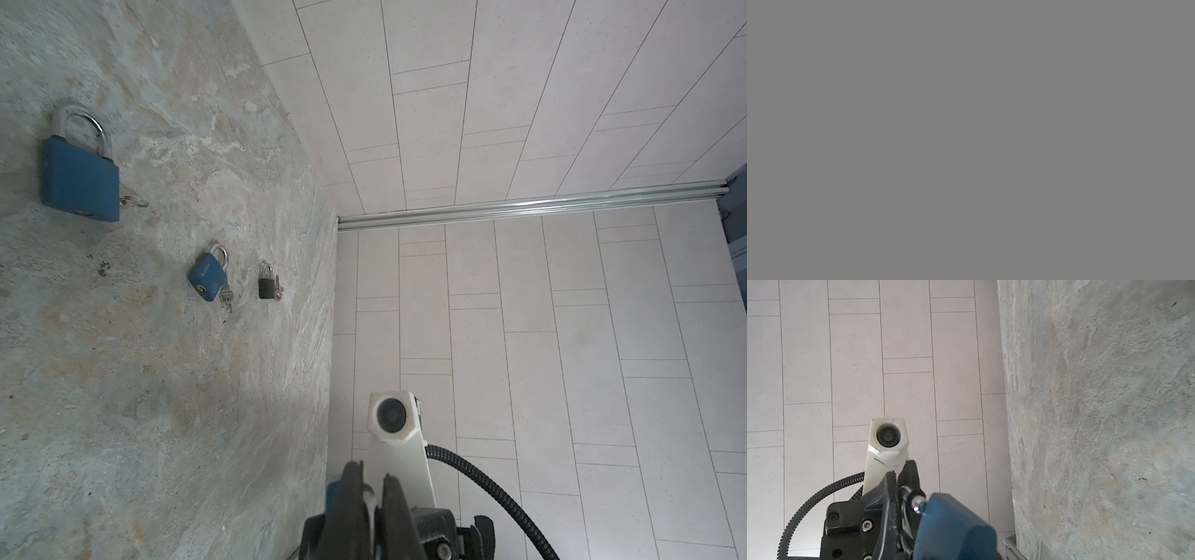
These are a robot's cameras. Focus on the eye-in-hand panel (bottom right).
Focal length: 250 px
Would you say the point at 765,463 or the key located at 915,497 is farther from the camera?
The point at 765,463 is the farther one.

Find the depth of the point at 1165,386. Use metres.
The point at 1165,386 sits about 0.237 m away.

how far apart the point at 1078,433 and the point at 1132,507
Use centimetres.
It comes to 10.4 cm.

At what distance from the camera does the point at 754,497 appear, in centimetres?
55.4 cm or so.

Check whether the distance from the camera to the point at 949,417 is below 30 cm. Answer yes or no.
No.

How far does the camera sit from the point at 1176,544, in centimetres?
The camera is 23.3 cm from the point at 1176,544.

